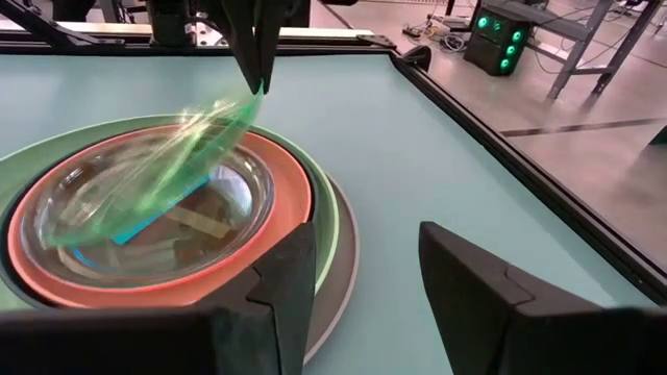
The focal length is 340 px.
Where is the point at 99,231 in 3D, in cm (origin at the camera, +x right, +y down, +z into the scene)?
(-14.6, 2.7, 21.0)

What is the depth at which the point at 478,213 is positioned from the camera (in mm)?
312

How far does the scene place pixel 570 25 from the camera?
105.64 inches

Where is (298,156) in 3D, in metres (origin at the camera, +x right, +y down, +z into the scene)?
(-0.029, -0.027, 0.281)

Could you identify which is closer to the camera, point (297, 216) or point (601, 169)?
point (297, 216)

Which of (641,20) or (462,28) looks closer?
(641,20)

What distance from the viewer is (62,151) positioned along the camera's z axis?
0.267 m

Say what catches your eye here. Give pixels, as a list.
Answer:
- translucent green plate (156, 172)

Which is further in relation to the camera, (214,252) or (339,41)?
(339,41)

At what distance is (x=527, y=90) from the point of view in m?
2.996

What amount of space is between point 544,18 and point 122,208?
11.627 ft

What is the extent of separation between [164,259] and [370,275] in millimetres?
139

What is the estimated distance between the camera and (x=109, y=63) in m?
0.461

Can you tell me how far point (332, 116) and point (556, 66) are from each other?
385.6 cm

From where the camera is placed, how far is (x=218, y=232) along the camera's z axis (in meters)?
0.227

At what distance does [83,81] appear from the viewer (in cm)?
41.5

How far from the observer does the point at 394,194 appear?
1.051 feet

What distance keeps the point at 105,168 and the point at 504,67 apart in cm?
360.5
